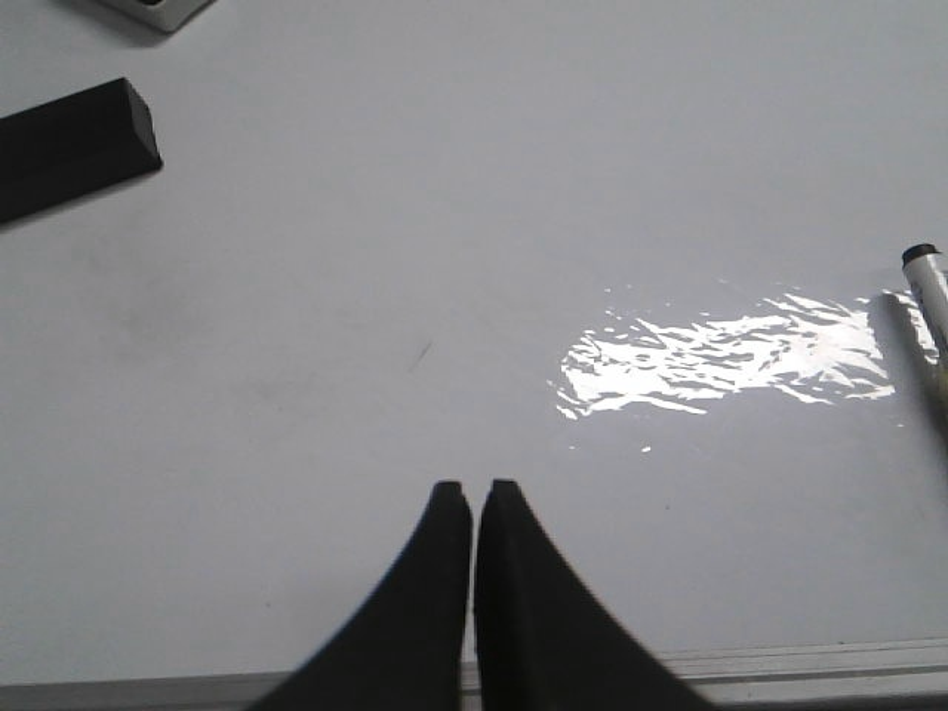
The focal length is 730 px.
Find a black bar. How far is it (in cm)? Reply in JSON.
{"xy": [74, 145], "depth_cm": 39.6}
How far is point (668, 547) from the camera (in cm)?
28.4
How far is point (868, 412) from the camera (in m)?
0.298
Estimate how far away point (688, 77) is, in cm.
40.2
